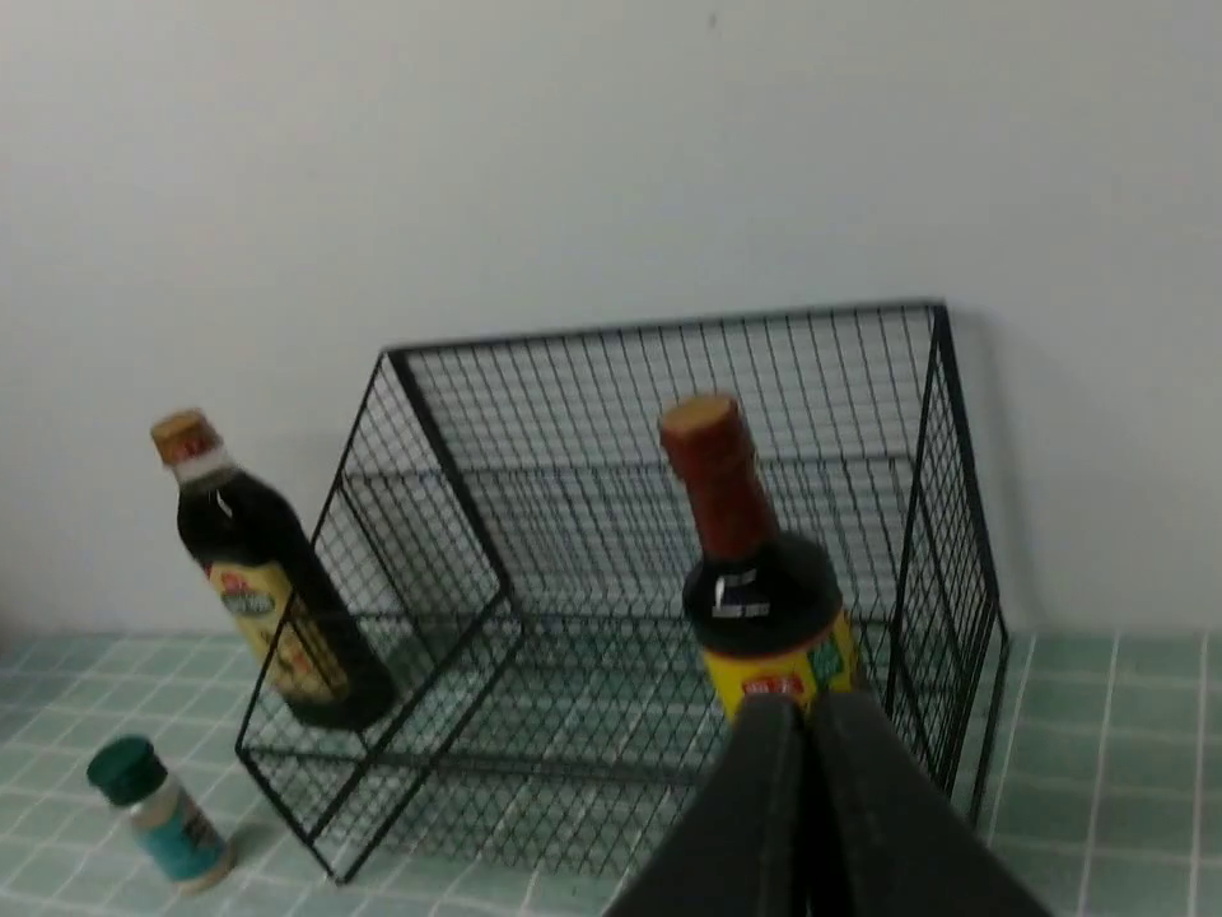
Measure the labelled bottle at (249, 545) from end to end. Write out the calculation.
Real size ~ 23.8 cm
Edge pixels: (171, 416), (362, 729)
Size in pixels = sqrt((362 - 171)**2 + (729 - 416)**2) = 367 px
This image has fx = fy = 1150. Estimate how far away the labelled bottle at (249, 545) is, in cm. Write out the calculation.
Depth = focal length * real size / size in pixels = 1150 * 23.8 / 367 = 74.6 cm
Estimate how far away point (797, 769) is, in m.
0.096
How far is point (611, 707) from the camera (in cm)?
77.4
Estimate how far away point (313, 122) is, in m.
0.652
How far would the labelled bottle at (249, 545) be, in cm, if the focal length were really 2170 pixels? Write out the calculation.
Depth = focal length * real size / size in pixels = 2170 * 23.8 / 367 = 140.7 cm
